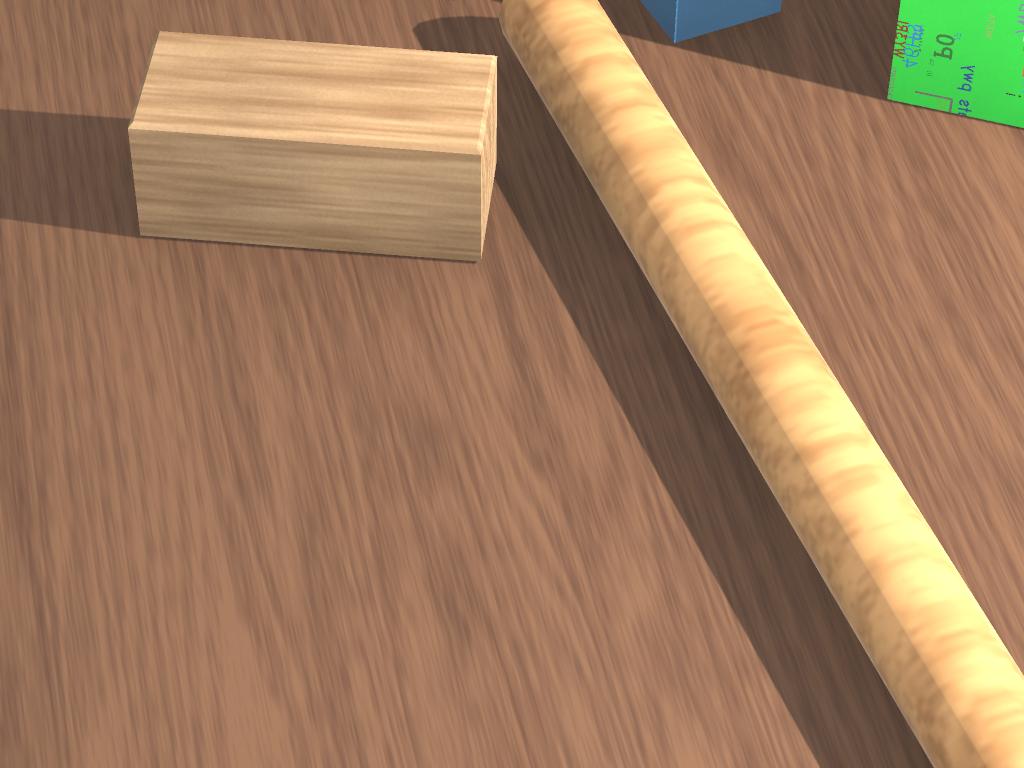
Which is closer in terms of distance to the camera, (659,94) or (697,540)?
(697,540)

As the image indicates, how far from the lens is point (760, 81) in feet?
2.398

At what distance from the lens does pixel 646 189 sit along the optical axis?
2.189ft

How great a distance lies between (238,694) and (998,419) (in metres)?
0.186

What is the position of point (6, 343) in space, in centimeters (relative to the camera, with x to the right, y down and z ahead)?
(-11.8, -0.9, 66.3)

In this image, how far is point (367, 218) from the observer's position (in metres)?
0.676

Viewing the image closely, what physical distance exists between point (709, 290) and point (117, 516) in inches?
5.58

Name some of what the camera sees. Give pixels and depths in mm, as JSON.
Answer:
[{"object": "block", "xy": [315, 145], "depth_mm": 661}]

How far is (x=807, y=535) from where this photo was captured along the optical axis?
60.5cm

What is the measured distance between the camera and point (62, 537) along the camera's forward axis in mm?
622

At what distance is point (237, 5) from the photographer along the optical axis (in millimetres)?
751

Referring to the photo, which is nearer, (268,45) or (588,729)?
(588,729)

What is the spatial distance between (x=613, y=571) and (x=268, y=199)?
130 millimetres

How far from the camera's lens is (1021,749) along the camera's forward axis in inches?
21.79

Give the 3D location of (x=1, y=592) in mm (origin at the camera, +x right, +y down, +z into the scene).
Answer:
(-110, 45, 611)

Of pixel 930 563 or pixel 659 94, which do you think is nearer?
pixel 930 563

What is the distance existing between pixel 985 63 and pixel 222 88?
0.190 metres

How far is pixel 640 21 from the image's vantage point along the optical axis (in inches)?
29.43
